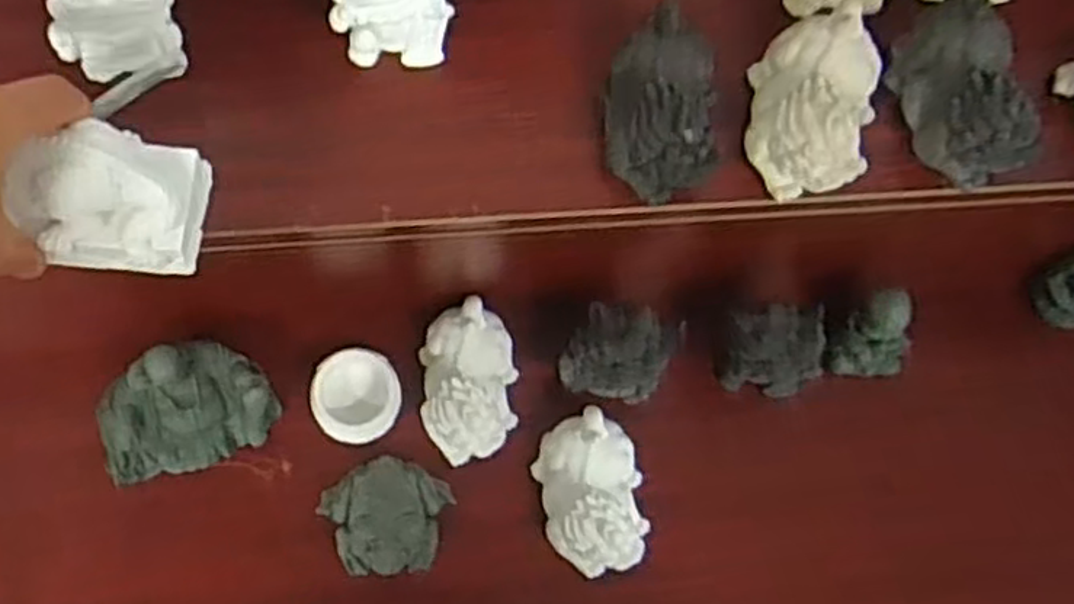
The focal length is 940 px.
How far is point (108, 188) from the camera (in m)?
0.45
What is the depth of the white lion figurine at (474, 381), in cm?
71.4
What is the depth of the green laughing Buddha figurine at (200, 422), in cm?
70.2
